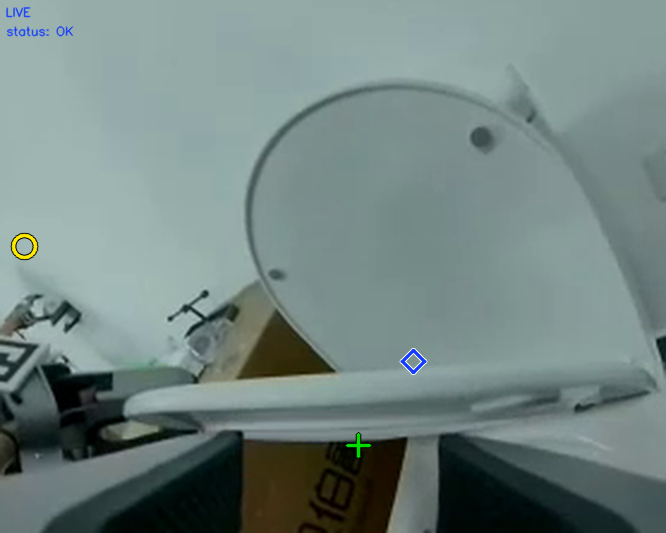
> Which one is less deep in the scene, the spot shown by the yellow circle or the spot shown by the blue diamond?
spot shown by the blue diamond
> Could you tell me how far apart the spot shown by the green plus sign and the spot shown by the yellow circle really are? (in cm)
143.1
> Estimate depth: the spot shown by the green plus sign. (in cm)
57.8
